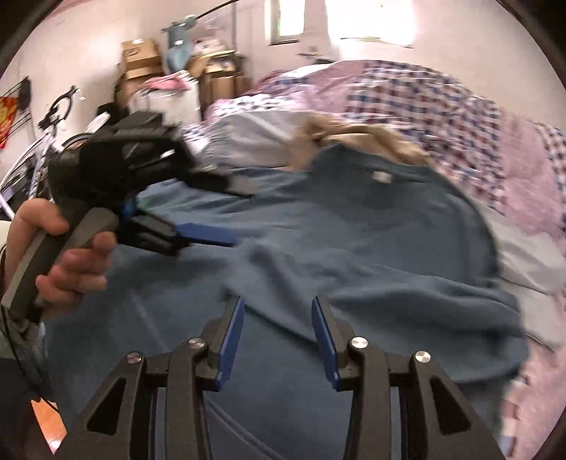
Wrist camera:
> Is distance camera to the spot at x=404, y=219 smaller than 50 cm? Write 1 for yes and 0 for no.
1
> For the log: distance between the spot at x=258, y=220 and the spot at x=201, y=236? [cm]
That's roughly 10.3 cm.
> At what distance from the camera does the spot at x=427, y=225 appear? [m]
0.218 m, roughly.
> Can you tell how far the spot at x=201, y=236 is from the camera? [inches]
Roughly 7.5 in from the viewpoint.
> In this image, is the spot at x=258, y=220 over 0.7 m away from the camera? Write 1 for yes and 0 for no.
0
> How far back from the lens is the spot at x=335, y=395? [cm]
The spot at x=335, y=395 sits about 11.2 cm away.
